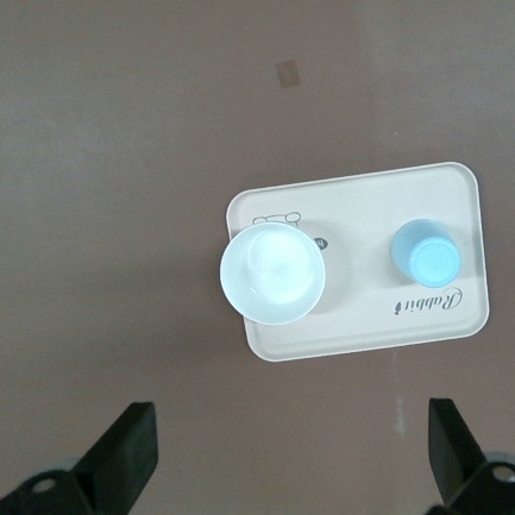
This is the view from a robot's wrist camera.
Starting from the middle of the photo, should the arm slide right or left to touch the light blue cup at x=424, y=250? Answer: right
Of the two sideways gaps around the light blue cup, is the gap to the left border the larger one? Answer: yes
